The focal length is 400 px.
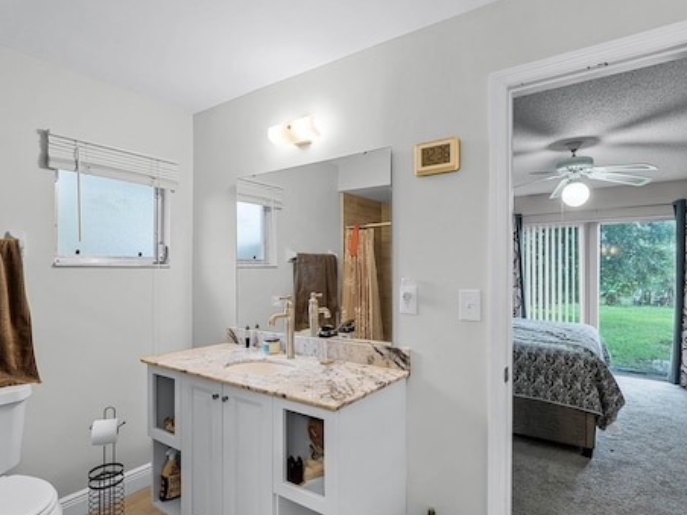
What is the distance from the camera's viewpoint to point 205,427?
1.81m

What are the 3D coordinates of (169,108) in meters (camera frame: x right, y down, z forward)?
(-1.15, -0.98, 2.69)

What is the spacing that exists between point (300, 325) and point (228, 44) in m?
1.48

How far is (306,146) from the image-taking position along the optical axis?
2252 mm

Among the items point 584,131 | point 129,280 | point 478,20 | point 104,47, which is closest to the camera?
point 478,20

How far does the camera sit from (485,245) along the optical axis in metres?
1.66

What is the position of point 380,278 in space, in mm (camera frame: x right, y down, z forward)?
(180, 108, 1954)

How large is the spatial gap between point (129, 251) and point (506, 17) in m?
2.34

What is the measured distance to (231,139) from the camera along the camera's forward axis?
259 cm

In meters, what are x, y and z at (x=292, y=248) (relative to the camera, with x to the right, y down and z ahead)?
(-0.29, -0.05, 2.29)

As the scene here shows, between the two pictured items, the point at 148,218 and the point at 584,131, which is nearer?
the point at 148,218

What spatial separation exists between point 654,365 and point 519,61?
17.0ft

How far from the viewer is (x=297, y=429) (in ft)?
5.52

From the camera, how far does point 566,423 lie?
2.94m

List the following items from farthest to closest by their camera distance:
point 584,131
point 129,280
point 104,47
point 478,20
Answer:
1. point 584,131
2. point 129,280
3. point 104,47
4. point 478,20

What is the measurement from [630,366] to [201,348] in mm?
5457

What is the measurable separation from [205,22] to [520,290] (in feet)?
17.2

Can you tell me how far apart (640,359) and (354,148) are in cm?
523

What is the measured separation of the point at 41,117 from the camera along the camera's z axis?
2125 millimetres

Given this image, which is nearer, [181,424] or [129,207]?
[181,424]

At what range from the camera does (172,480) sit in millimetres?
2041

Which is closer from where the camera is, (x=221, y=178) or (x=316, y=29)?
(x=316, y=29)

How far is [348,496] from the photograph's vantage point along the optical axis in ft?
4.75
